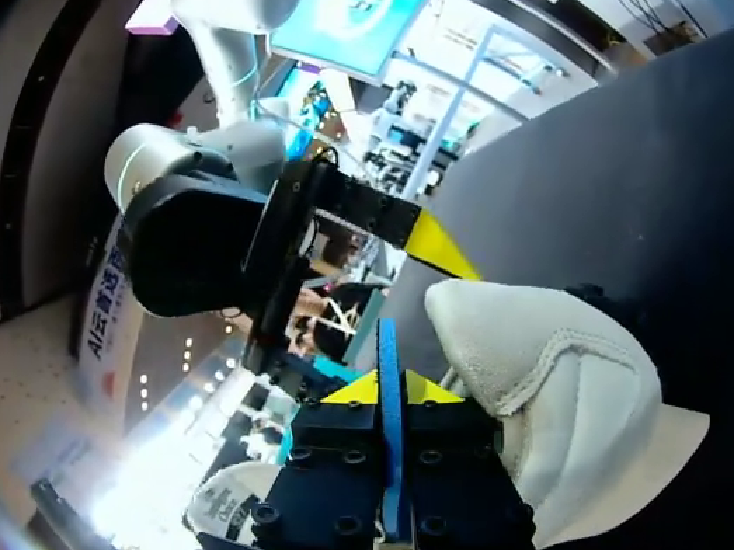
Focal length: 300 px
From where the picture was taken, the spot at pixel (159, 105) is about 375cm away.
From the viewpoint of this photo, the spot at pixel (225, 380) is 543cm away.
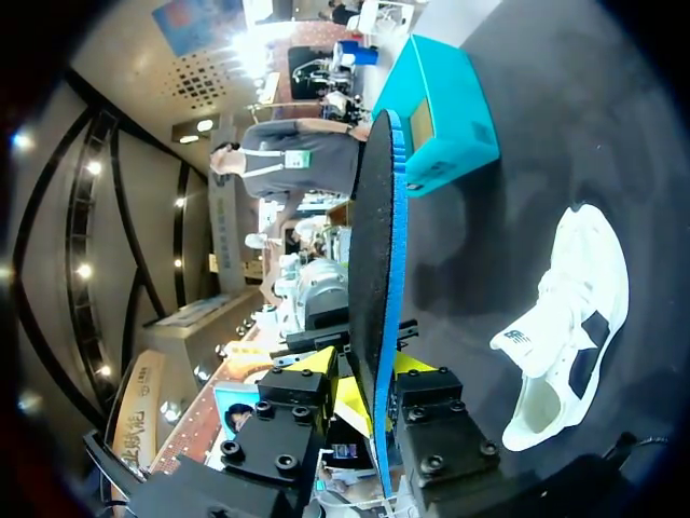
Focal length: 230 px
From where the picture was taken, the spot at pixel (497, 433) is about 30cm away.
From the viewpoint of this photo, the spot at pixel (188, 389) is 367cm away.
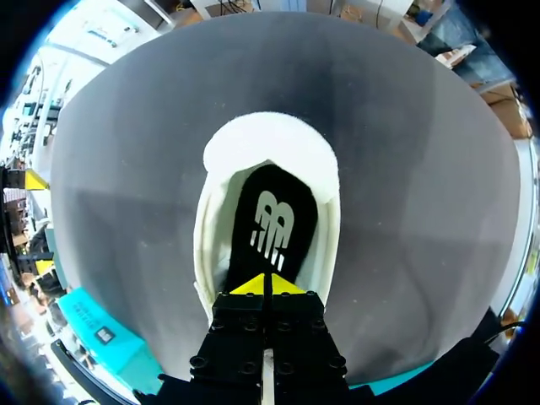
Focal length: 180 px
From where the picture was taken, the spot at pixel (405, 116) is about 14cm away.
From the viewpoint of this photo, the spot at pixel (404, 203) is 15cm away.
